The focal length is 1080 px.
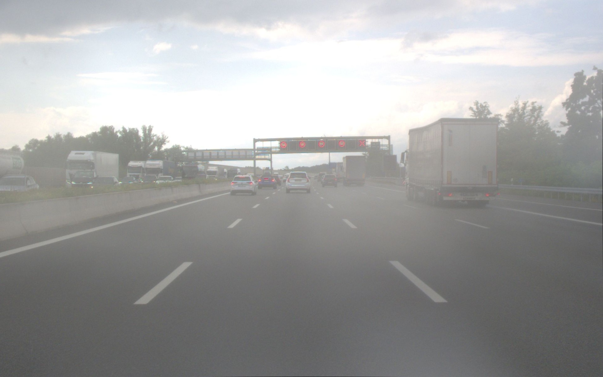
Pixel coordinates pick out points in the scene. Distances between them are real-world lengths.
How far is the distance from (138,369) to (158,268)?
8.79 m

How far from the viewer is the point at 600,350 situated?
9.32 metres

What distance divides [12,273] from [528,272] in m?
7.97

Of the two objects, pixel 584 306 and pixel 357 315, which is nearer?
pixel 357 315

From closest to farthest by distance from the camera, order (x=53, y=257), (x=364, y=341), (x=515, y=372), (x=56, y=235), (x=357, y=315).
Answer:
1. (x=515, y=372)
2. (x=364, y=341)
3. (x=357, y=315)
4. (x=53, y=257)
5. (x=56, y=235)

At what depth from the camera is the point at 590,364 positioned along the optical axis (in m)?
8.48

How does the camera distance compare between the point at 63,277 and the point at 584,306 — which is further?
the point at 63,277

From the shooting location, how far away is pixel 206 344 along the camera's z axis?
9.55 metres

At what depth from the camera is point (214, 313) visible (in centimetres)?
1161

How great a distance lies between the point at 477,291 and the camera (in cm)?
1394

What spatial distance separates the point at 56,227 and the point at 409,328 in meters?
19.6

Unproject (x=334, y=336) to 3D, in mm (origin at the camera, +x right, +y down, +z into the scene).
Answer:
(327, 1405, 10002)

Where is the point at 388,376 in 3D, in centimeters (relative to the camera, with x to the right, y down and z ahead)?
(66, 141, 796)

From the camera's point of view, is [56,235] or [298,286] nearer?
[298,286]

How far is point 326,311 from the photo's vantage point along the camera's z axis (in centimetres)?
1171

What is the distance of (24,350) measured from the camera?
9196 mm

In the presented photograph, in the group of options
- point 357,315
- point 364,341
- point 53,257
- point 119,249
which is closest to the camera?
point 364,341

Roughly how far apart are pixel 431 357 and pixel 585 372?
1315 millimetres

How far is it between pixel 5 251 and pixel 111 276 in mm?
5644

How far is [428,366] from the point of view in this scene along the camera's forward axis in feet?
27.8

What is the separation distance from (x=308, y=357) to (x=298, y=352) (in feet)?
0.97

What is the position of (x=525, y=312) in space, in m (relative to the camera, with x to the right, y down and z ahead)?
(2.47, 1.39, 11.75)

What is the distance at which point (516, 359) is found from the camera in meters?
8.77
